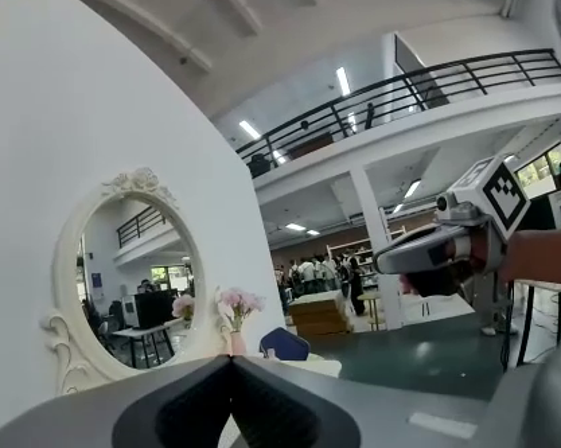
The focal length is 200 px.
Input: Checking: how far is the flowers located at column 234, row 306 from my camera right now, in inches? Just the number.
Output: 26.2
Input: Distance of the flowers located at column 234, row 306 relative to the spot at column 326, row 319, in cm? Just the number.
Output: 291.7
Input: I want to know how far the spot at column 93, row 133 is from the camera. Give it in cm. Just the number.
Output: 46.8
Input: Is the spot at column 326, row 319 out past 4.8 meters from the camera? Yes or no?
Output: no
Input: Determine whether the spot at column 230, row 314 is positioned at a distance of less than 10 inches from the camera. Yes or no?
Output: no
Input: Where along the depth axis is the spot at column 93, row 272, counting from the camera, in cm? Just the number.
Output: 37.9
